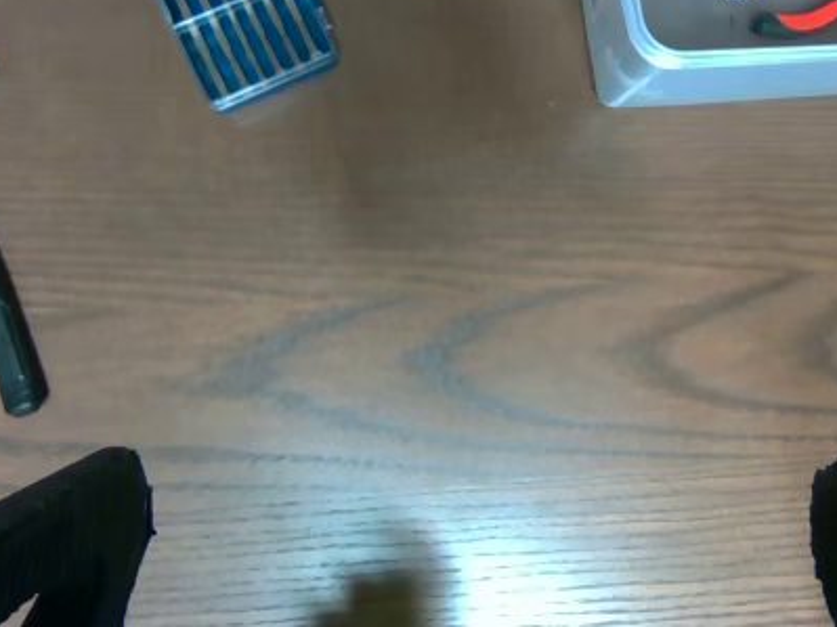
In its own frame, the gripper should go toward the blue drill-bit case at <242, 7> by 12.2 cm left and 3.1 cm up.
Relative to the end effector, the dark rounded handle at <19, 374> falls on the left.
The forward offset of the blue drill-bit case at <242, 7> from the gripper's fingertips along the approach axis is 29.3 cm.
In the gripper's forward direction, the gap from the tips to the dark rounded handle at <19, 374> measures 18.8 cm.
